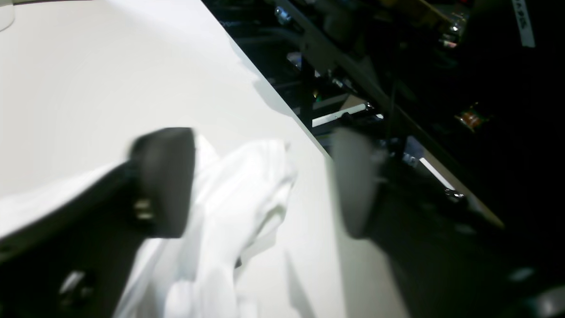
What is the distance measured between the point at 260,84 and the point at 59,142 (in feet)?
0.794

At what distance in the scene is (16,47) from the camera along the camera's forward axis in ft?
0.927

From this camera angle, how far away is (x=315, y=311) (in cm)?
22.8

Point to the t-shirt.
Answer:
(239, 197)

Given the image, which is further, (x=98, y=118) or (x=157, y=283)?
(x=98, y=118)

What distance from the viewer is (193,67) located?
1.170 ft

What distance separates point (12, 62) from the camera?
27.1 cm

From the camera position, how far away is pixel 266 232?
0.248 metres

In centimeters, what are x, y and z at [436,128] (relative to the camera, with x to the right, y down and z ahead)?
(17.6, -3.5, 30.1)

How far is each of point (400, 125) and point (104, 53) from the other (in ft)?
1.221

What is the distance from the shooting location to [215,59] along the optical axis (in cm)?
37.9

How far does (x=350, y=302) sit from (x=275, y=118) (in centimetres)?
22.6

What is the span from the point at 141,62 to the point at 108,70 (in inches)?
1.59

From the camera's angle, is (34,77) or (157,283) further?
(34,77)

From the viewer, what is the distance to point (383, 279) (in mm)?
267

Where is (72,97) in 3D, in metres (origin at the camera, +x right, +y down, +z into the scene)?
(-0.222, -0.066, 0.272)

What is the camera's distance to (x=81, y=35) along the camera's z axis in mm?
325

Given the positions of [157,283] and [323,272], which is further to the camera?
[323,272]
